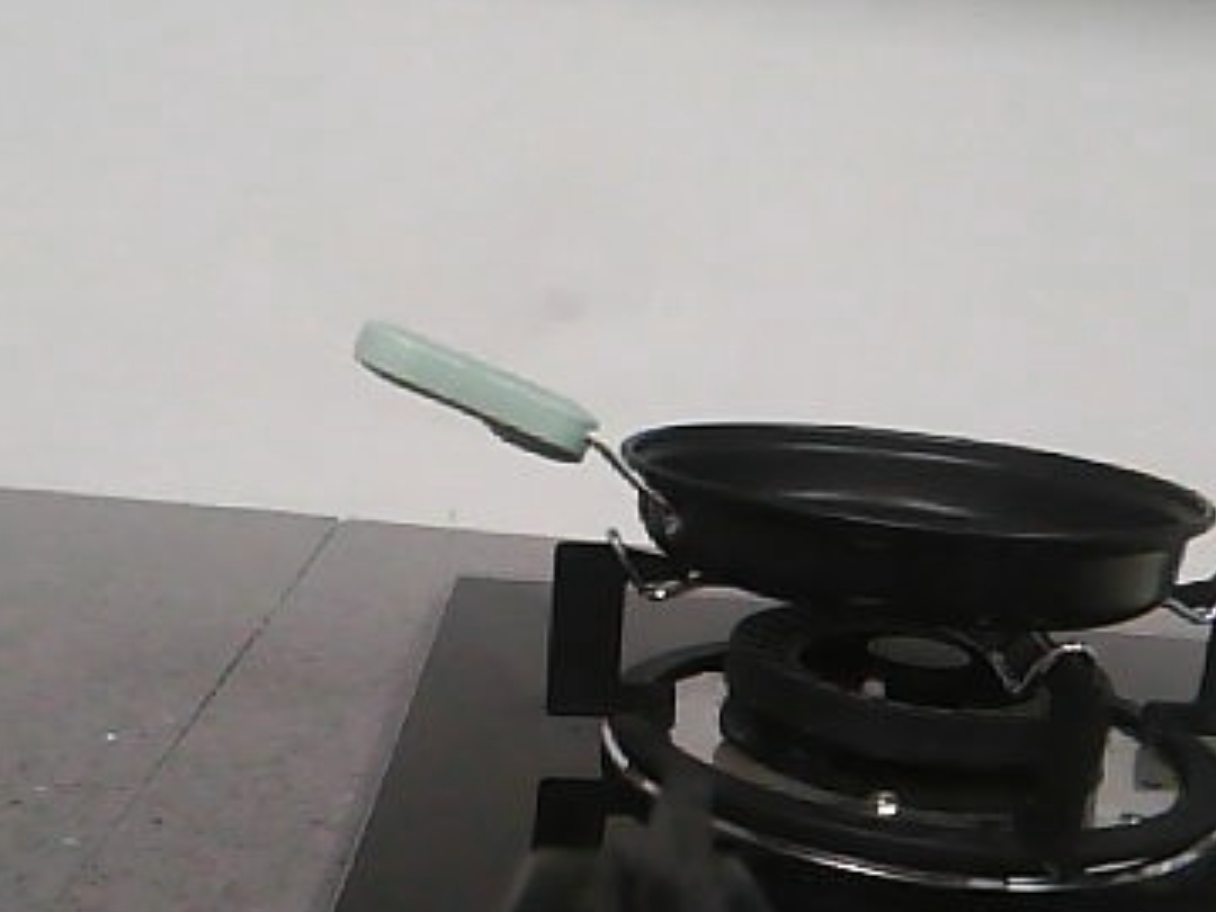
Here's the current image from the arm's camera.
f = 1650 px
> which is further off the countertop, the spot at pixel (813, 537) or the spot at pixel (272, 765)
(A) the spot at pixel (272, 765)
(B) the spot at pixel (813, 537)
B
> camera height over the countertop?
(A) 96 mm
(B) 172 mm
B
